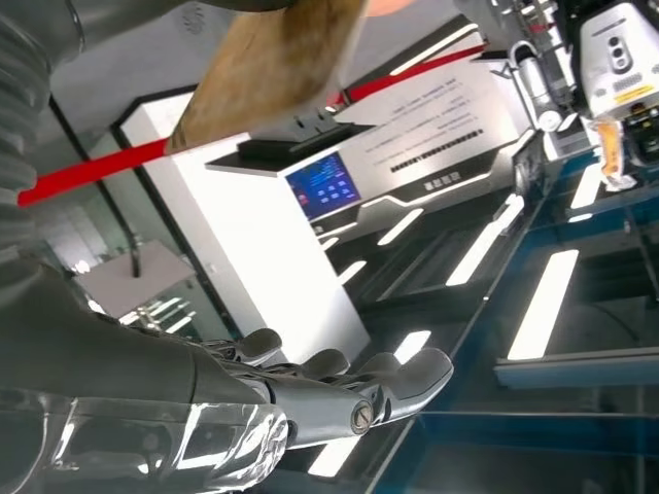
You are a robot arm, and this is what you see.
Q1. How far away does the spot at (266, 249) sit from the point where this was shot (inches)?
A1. 137.0 inches

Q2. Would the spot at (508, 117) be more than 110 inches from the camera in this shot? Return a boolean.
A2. true

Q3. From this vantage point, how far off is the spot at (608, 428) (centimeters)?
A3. 185.7 centimeters

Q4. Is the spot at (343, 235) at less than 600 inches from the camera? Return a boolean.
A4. true

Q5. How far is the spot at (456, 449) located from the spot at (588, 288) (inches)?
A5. 64.1 inches

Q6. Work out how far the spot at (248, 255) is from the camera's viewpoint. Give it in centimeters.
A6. 336.7 centimeters

